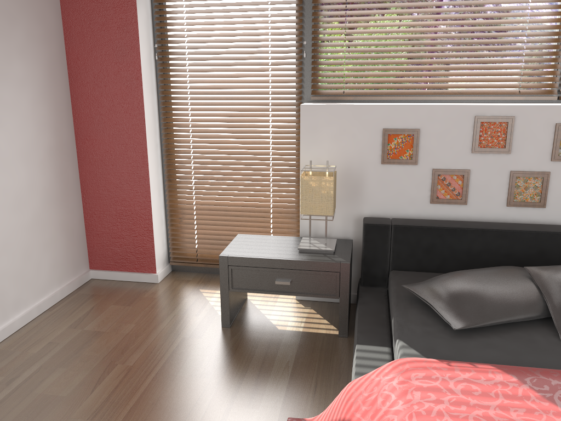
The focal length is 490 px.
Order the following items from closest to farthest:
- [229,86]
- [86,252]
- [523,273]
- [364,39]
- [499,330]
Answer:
1. [499,330]
2. [523,273]
3. [364,39]
4. [229,86]
5. [86,252]

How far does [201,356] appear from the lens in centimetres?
242

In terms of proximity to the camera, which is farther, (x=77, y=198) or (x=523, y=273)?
(x=77, y=198)

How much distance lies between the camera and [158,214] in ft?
10.9

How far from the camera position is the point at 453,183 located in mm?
2729

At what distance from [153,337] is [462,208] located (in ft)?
6.09

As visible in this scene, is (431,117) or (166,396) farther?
(431,117)

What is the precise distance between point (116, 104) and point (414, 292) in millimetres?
2121

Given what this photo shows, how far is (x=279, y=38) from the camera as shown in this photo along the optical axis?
2980 millimetres

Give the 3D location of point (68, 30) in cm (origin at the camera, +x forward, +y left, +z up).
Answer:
(301, 131, 111)

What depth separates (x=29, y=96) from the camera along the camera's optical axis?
8.99 feet

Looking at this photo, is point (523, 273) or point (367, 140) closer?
point (523, 273)

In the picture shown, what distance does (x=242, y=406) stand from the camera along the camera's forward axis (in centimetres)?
205

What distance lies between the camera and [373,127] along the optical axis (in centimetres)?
273

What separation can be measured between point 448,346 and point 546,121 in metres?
1.41

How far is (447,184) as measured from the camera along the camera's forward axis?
8.97 ft

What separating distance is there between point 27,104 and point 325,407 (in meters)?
2.25

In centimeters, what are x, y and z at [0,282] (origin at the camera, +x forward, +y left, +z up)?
(258, 148, -38)

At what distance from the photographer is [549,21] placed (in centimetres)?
269

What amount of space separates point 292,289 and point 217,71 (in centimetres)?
146

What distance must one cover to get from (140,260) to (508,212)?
2.33 m

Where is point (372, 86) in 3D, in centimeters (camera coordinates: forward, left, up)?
(294, -56, 75)

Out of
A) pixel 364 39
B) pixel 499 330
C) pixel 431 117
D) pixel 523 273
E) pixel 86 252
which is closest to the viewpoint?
pixel 499 330
